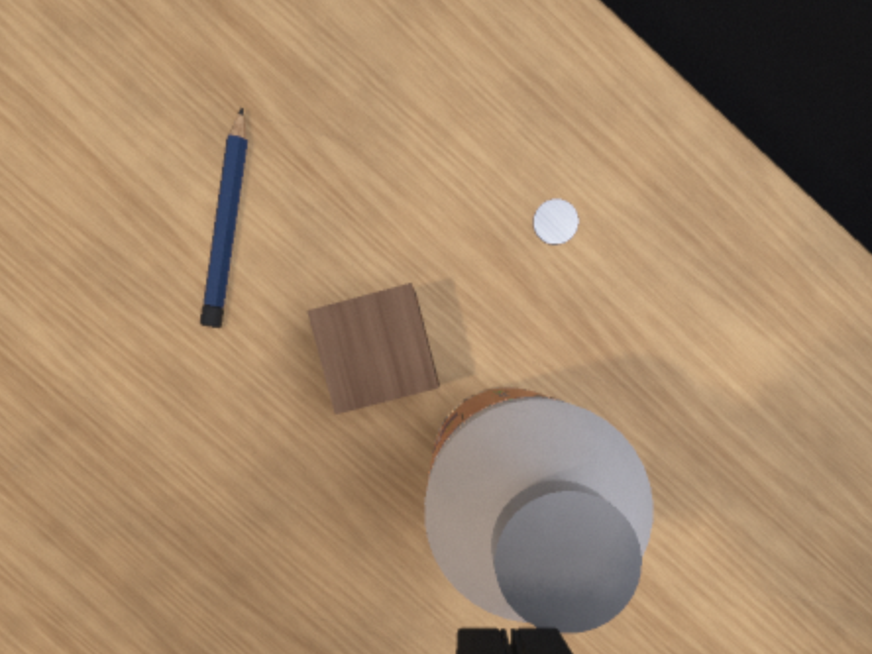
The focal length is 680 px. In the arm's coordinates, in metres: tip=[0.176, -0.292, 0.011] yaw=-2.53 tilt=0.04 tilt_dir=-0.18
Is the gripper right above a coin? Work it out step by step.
Coin: at (554, 222)
Spot straight below the gripper: (496, 596)
Gap right in the image ≈ 0.031 m
Gap up in the image ≈ 0.117 m
Image right, in the arm's axes = (cos(yaw), sin(yaw)) = (cos(-2.53), sin(-2.53)) = (-0.819, -0.574)
Image up, in the arm's axes = (-sin(yaw), cos(yaw)) = (0.574, -0.819)
Move = gap right × image right + gap up × image up = 0.031 × (-0.819, -0.574) + 0.117 × (0.574, -0.819) = (0.042, -0.114) m
New position = tip + move = (0.176, -0.292) + (0.042, -0.114) = (0.218, -0.406) m
Distance to move = √(0.042² + (-0.114)²) = 0.121 m
Lined up (within 0.02 m)? 0.121 ≥ 0.02, so no
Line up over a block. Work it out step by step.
Block: at (374, 348)
Spot straight below the gripper: (496, 596)
Gap right in the image ≈ -0.040 m
Gap up in the image ≈ 0.065 m
Image right, in the arm's axes = (cos(yaw), sin(yaw)) = (cos(-2.53), sin(-2.53)) = (-0.819, -0.574)
Image up, in the arm's axes = (-sin(yaw), cos(yaw)) = (0.574, -0.819)
Move = gap right × image right + gap up × image up = -0.040 × (-0.819, -0.574) + 0.065 × (0.574, -0.819) = (0.070, -0.030) m
New position = tip + move = (0.176, -0.292) + (0.070, -0.030) = (0.246, -0.322) m
Distance to move = √(0.070² + (-0.030)²) = 0.076 m
Lined up to begin with (within 0.02 m)? 0.076 ≥ 0.02, so no
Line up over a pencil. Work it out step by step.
Pencil: at (224, 224)
Spot straight below the gripper: (496, 596)
Gap right in the image ≈ -0.105 m
Gap up in the image ≈ 0.117 m
Image right, in the arm's axes = (cos(yaw), sin(yaw)) = (cos(-2.53), sin(-2.53)) = (-0.819, -0.574)
Image up, in the arm's axes = (-sin(yaw), cos(yaw)) = (0.574, -0.819)
Move = gap right × image right + gap up × image up = -0.105 × (-0.819, -0.574) + 0.117 × (0.574, -0.819) = (0.153, -0.036) m
New position = tip + move = (0.176, -0.292) + (0.153, -0.036) = (0.329, -0.328) m
Distance to move = √(0.153² + (-0.036)²) = 0.157 m
Lined up to begin with (within 0.02 m)? 0.157 ≥ 0.02, so no
